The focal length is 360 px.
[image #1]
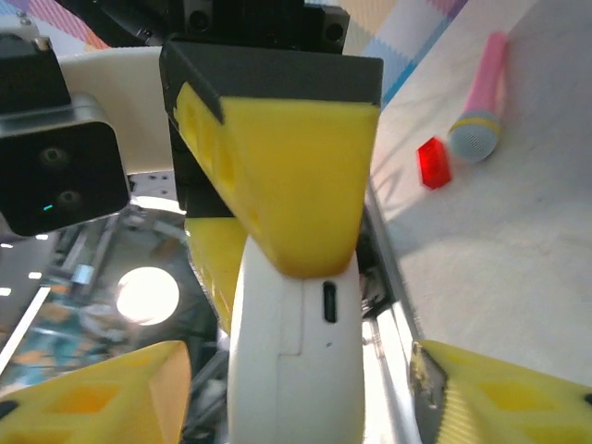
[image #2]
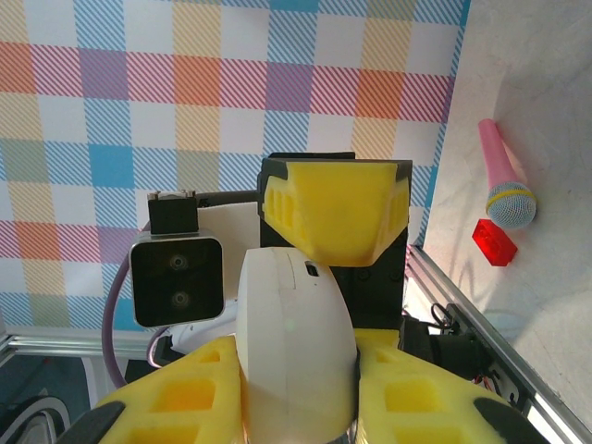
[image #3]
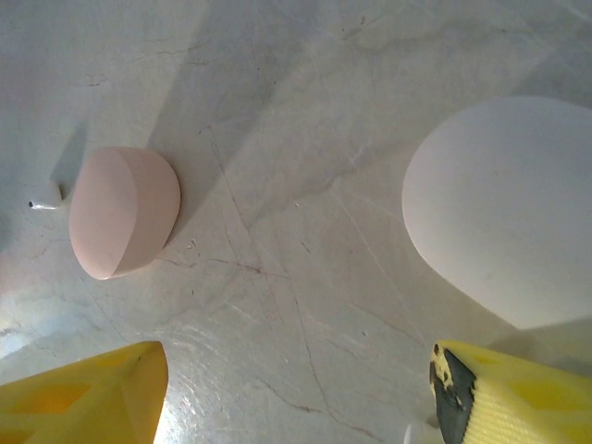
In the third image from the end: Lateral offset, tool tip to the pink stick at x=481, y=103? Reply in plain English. My estimate is 8.1 inches right.
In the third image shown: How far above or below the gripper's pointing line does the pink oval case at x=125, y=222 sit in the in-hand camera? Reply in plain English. 0.5 inches up in the tool frame.
